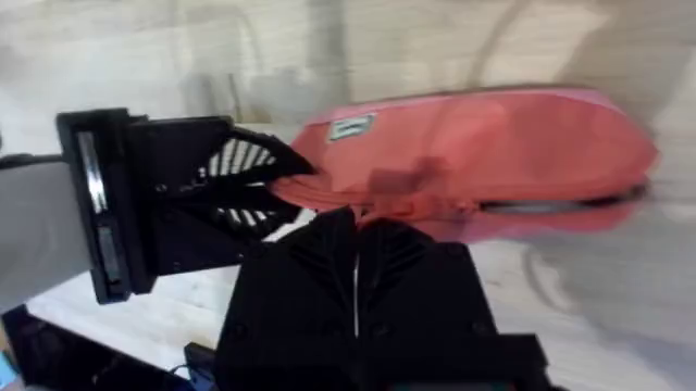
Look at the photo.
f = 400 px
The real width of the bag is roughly 8.9 cm.
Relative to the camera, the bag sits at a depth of 22.4 cm.
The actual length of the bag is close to 21.4 cm.
